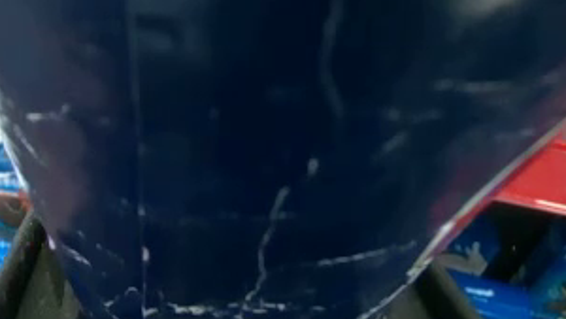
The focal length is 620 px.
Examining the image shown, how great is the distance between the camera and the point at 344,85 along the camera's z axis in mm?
44

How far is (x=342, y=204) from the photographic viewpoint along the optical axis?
2.11 inches

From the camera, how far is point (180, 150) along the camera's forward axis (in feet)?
0.156

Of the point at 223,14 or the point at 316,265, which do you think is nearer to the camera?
the point at 223,14

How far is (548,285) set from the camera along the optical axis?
31.00 inches

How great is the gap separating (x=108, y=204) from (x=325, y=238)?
19mm

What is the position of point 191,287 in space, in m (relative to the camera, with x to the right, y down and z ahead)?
(-0.009, 0.013, 0.063)

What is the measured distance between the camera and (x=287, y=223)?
0.180 ft

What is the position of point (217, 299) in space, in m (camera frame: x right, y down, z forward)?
(-0.007, 0.014, 0.064)

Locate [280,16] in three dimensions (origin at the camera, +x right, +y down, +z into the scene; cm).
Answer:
(0.0, -0.9, 3.9)

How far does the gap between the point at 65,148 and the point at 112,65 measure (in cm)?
1.2

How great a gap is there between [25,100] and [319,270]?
0.032m

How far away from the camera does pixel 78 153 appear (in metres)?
0.050

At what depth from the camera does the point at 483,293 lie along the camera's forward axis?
0.663m

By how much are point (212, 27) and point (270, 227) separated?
2.1 cm

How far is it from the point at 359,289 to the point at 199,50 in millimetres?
36

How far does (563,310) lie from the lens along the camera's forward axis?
81.2 centimetres

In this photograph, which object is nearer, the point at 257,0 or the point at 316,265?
the point at 257,0

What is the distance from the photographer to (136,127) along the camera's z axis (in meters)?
0.046
